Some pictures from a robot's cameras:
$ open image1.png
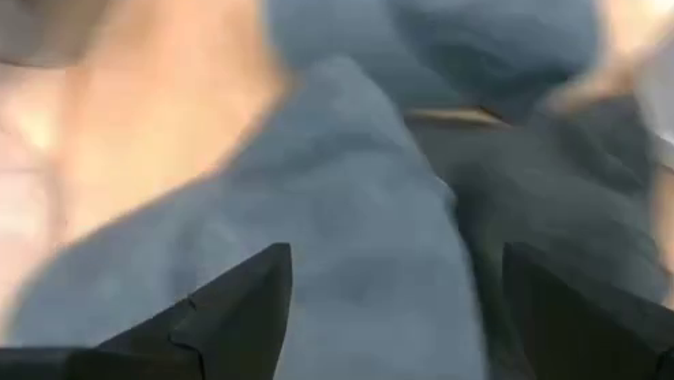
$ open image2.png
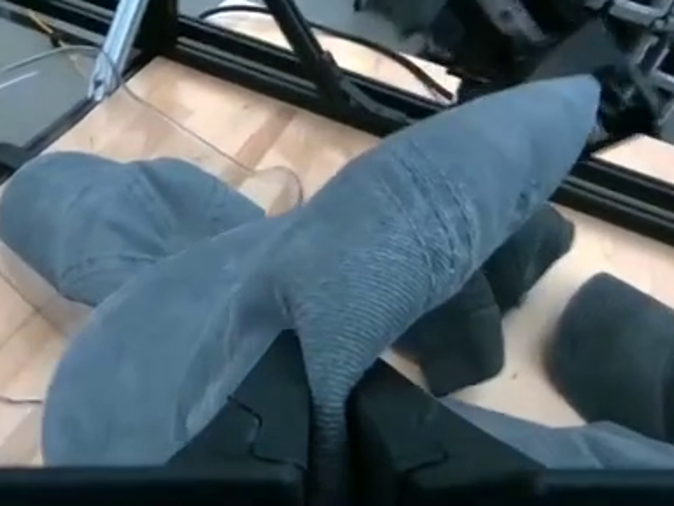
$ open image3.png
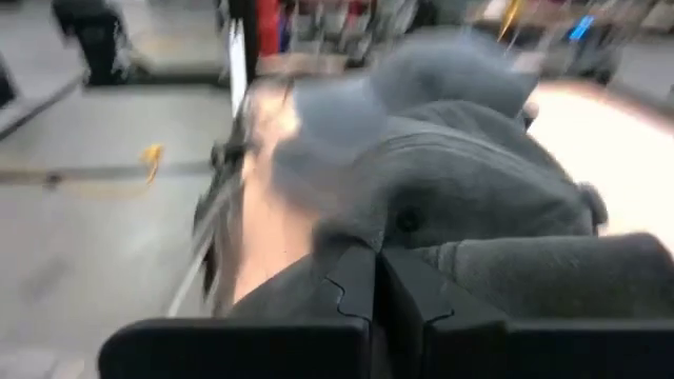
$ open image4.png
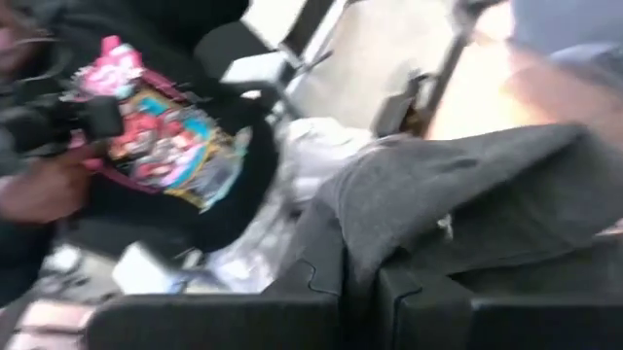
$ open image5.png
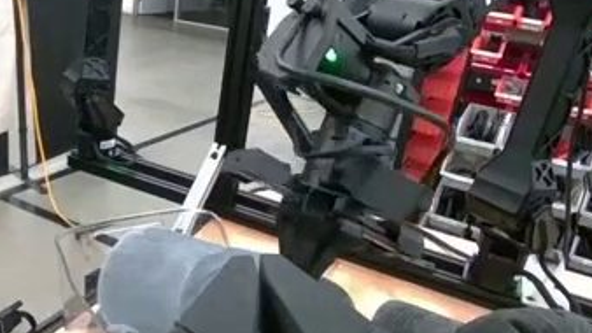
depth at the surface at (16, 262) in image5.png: 83.3 in
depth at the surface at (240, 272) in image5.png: 3.6 in
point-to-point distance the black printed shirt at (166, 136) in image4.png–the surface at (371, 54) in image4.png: 64.4 in
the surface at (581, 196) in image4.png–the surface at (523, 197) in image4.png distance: 0.6 in
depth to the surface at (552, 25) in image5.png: 24.8 in
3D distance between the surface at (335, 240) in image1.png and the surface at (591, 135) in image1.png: 5.4 in
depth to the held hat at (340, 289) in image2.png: 3.7 in
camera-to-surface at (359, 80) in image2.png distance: 25.9 in
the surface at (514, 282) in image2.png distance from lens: 17.2 in
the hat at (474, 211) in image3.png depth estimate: 5.0 in
